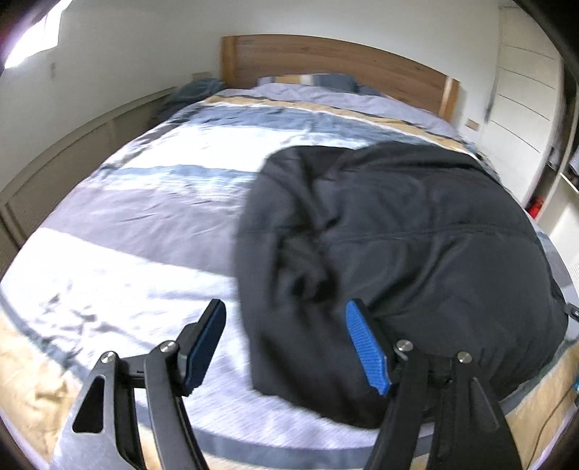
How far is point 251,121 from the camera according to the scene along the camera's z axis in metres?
0.697

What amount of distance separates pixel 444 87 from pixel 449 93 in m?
0.065

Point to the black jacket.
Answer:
(398, 235)

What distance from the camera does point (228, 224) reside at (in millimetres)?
307

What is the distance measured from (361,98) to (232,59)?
94.4 centimetres

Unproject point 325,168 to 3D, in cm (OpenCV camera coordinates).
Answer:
(4.5, -8.7, 24.8)

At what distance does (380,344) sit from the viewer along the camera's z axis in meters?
0.072

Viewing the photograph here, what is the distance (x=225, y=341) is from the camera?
19.2 cm

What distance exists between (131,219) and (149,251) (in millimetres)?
95

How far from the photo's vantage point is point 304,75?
119.7 cm

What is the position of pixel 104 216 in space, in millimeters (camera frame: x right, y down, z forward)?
(-327, -47, 298)

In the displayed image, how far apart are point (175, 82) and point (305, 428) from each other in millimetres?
2055

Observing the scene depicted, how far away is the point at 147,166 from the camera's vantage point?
1.423ft

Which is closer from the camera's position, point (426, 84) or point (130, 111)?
point (130, 111)

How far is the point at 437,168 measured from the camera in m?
0.213

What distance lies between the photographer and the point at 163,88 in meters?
1.187

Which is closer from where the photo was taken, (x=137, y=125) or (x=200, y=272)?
(x=200, y=272)

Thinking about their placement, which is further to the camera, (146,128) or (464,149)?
(146,128)
